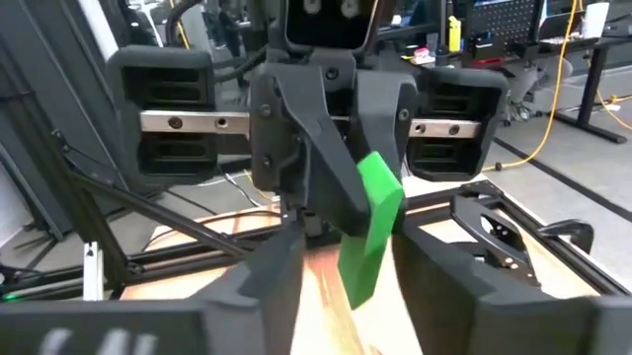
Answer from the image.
[INFO] gripper-frame offset to the little green eraser seen at (383, 223): 0.01 metres to the right / 0.00 metres up / 0.00 metres back.
